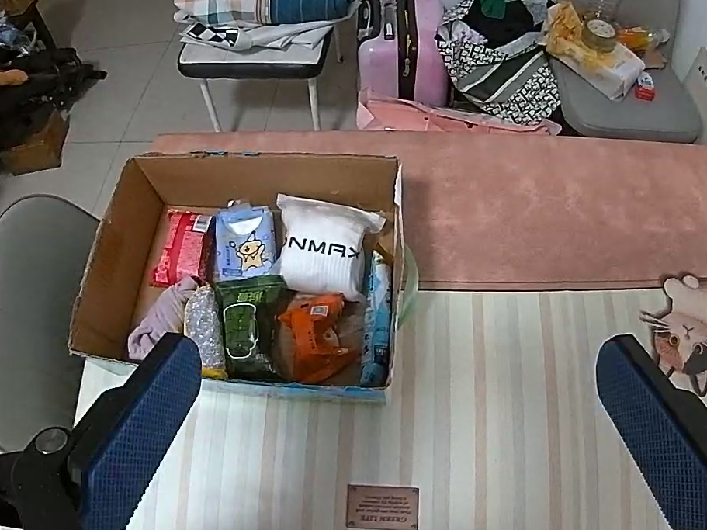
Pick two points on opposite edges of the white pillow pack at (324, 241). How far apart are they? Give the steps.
Actual span: about 10.0 cm
Opposite edges: (315, 294), (332, 203)
Apparent span = sqrt((332 - 315)^2 + (294 - 203)^2) = 93 px
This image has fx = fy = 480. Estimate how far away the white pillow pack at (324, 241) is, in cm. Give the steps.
Distance from the camera = focal length * actual span / apparent span = 480 * 10.0 / 93 = 51.6 cm
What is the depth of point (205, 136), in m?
0.647
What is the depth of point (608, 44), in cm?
102.8
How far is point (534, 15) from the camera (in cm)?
119.8
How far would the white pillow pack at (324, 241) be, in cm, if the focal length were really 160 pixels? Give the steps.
Distance from the camera = focal length * actual span / apparent span = 160 * 10.0 / 93 = 17.2 cm
